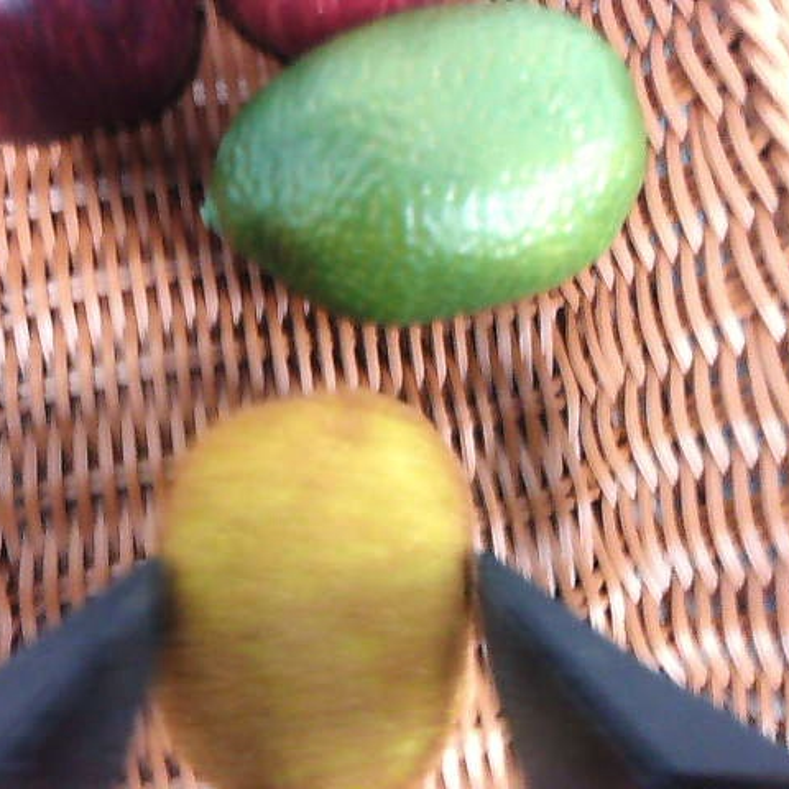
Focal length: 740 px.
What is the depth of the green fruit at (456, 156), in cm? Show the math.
Physical span ≈ 8.3 cm
Endpoints: (211, 227), (639, 105)
Span in pixels = √((639 - 211)² + (227 - 105)²) = 445 px
Depth = focal length × physical span / span in pixels = 740 × 8.3 / 445 = 13.8 cm
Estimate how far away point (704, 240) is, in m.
0.143
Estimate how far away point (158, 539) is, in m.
0.126
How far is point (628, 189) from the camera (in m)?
0.136
